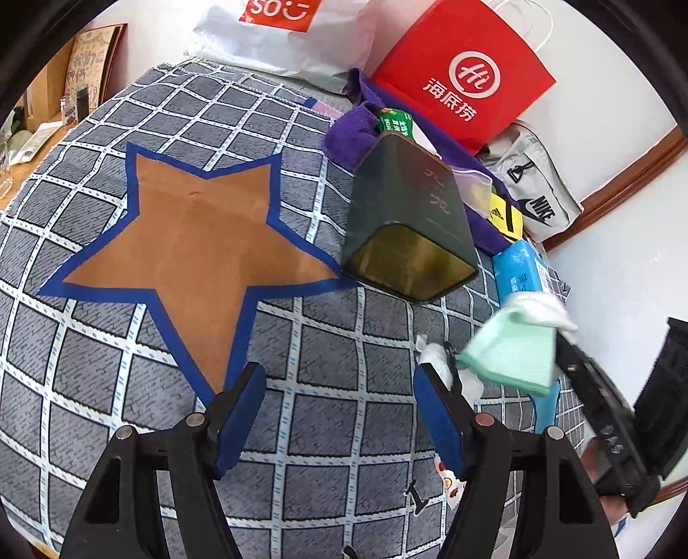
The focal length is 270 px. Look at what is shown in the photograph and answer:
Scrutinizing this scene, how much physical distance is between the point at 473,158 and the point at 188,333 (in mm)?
489

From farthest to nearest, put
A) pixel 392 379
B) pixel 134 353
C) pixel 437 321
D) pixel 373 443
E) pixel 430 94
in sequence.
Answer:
pixel 430 94
pixel 437 321
pixel 392 379
pixel 373 443
pixel 134 353

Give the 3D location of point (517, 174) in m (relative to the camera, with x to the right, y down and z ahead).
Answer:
(0.353, -0.247, 0.392)

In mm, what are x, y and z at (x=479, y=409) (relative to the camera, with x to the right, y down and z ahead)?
(124, 98, 197)

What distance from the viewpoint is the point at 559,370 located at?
0.13 meters

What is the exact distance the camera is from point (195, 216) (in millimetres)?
138

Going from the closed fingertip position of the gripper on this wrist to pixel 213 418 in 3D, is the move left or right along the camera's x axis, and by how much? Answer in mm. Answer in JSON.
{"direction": "left", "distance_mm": 41}

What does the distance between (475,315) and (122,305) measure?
28.5cm

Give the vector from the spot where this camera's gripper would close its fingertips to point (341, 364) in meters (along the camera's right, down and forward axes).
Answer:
(0.001, 0.003, 0.019)

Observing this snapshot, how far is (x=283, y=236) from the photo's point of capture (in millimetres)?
165

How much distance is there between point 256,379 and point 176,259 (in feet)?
0.26

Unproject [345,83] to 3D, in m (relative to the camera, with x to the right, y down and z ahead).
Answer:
(0.007, -0.298, 0.275)

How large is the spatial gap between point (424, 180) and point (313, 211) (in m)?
0.08

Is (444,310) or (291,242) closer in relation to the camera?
(291,242)

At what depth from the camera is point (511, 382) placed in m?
0.13

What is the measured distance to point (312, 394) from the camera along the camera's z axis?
5.28 inches

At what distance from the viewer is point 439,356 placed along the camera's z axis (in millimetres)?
162

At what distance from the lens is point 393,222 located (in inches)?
5.26

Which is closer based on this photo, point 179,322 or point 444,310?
point 179,322

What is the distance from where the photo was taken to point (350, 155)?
0.698ft

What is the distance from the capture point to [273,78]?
0.24 meters

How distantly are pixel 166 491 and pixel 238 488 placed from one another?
3.7 cm

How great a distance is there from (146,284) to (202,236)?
0.04 m

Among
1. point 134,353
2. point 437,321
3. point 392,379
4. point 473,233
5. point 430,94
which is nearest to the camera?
point 134,353

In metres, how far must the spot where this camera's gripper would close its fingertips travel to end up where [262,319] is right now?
0.05

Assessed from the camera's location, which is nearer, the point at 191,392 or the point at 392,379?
the point at 191,392

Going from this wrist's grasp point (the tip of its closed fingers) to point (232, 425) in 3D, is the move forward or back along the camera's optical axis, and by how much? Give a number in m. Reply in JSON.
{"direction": "back", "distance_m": 0.055}
